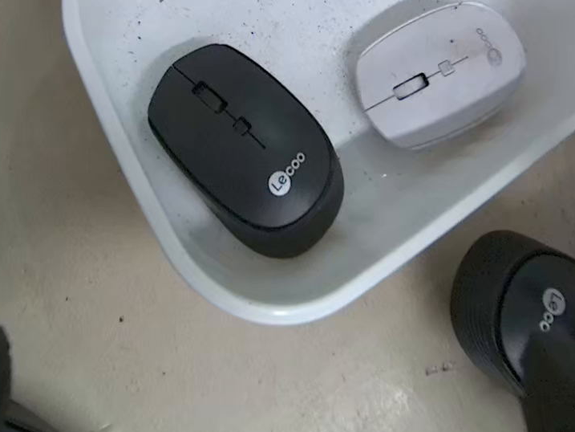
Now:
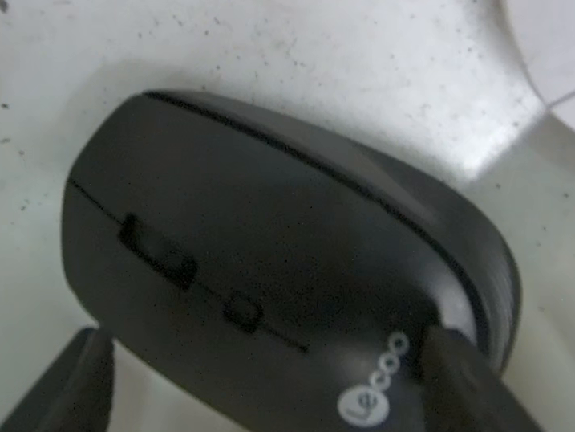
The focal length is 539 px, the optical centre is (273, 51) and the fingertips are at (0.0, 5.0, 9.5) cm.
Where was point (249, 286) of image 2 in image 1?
[248, 117]
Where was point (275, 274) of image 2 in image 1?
[260, 116]
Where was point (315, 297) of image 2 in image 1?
[273, 129]
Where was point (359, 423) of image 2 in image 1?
[275, 192]
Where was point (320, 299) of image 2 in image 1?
[275, 130]
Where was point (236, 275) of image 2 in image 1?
[243, 111]
